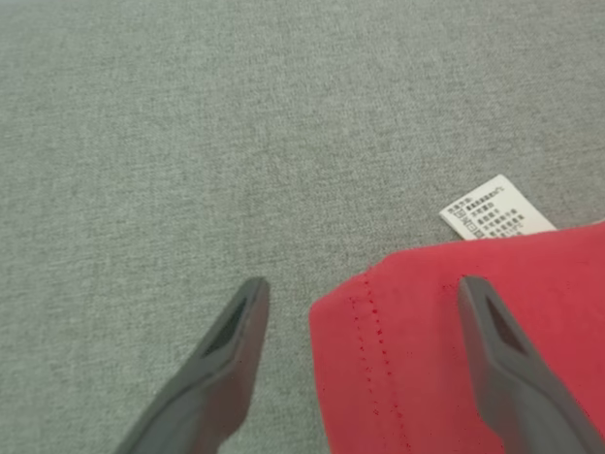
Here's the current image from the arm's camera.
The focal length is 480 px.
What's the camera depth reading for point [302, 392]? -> 12.2 centimeters
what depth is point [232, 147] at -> 16.3 centimeters
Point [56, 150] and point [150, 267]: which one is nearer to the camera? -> point [150, 267]
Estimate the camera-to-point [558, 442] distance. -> 6.0 centimeters
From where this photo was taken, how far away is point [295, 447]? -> 11.5 centimeters
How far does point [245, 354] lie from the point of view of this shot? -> 8.6 centimeters
